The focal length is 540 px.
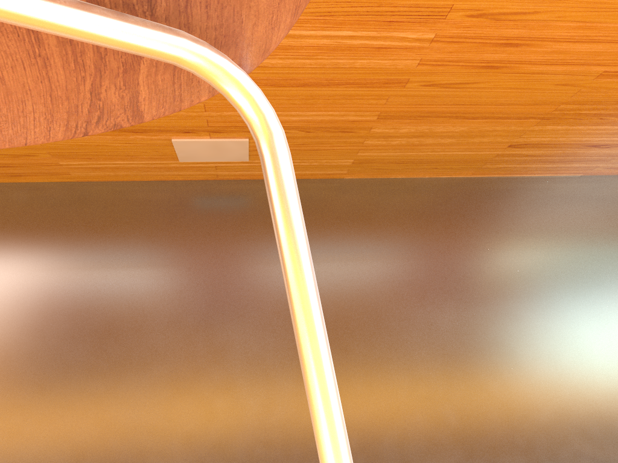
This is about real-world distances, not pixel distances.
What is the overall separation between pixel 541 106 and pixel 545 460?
63 centimetres

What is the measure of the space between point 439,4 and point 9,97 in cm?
42

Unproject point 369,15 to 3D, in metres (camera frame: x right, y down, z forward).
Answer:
(0.06, -0.21, 0.53)

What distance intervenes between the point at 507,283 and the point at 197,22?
95 centimetres

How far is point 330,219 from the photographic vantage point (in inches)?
40.1

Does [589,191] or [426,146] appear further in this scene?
[589,191]

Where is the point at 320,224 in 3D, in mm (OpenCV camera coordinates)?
(21, -13, 1014)

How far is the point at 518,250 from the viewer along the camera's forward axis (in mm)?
1046

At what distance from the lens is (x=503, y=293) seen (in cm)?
102

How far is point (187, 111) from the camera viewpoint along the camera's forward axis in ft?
2.35

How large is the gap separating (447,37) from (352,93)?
0.15 meters

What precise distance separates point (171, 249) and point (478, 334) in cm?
59

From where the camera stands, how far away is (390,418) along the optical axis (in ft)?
3.12

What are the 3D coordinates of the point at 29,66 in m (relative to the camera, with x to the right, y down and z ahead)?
(-0.11, -0.06, 0.20)

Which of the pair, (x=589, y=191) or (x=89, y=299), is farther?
(x=589, y=191)

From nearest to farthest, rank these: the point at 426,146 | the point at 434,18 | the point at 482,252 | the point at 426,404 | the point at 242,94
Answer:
the point at 242,94, the point at 434,18, the point at 426,146, the point at 426,404, the point at 482,252

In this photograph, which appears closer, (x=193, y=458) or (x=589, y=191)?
(x=193, y=458)

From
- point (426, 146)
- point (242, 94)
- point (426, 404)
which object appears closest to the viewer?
point (242, 94)

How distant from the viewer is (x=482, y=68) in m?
0.64

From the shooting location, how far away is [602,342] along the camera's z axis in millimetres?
1025

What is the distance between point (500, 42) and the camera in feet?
1.92

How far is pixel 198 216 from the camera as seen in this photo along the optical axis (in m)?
0.99

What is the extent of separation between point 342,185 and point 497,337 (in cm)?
41
